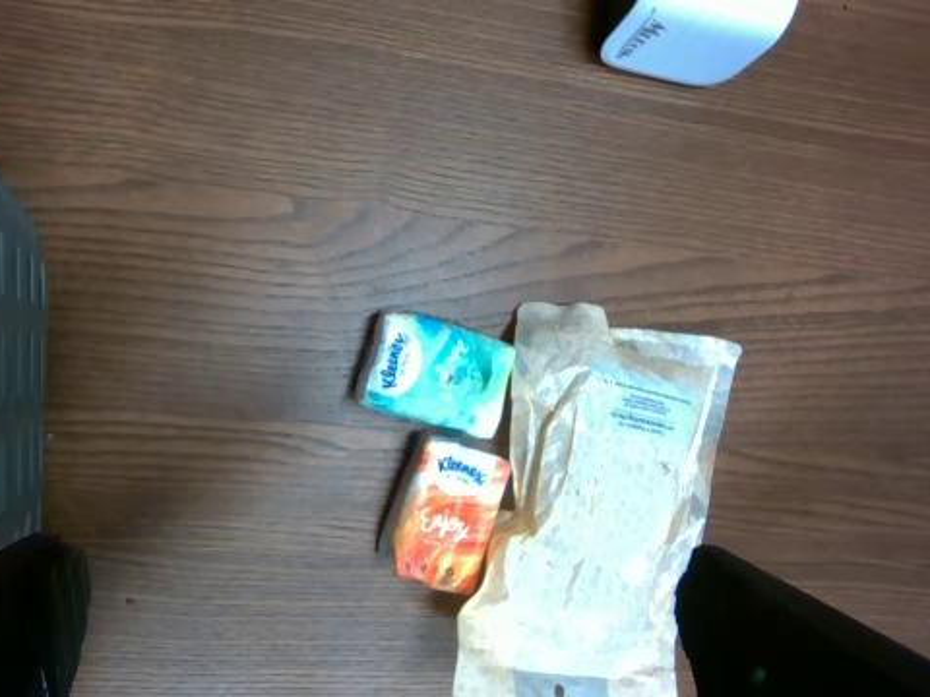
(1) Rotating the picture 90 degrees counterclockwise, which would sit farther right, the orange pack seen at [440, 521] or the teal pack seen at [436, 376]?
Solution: the orange pack
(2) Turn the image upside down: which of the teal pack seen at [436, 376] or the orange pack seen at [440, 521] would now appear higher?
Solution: the orange pack
